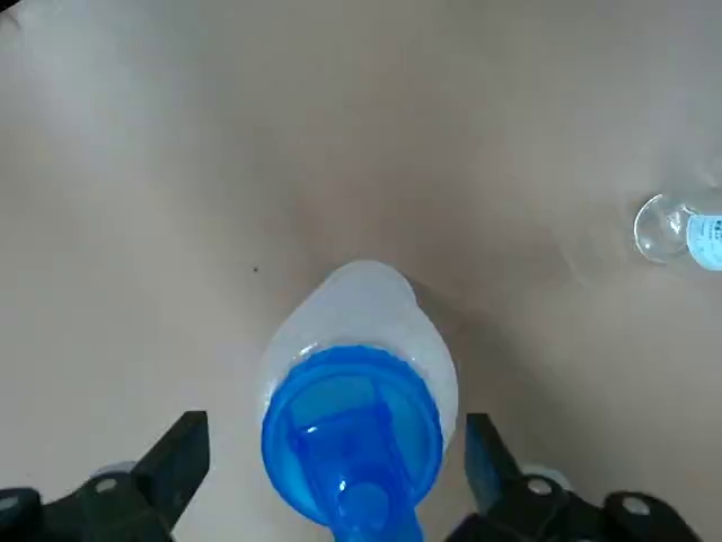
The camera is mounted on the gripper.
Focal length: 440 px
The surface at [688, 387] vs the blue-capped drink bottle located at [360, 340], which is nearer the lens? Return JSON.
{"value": "blue-capped drink bottle located at [360, 340]"}

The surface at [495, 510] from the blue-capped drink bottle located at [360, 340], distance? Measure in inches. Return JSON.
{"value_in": 3.2}

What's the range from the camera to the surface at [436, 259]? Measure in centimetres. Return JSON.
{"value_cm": 38.1}

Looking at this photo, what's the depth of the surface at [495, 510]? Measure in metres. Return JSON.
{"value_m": 0.087}

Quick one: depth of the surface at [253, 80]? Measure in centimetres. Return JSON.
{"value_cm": 37.1}

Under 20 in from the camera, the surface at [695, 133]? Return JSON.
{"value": true}

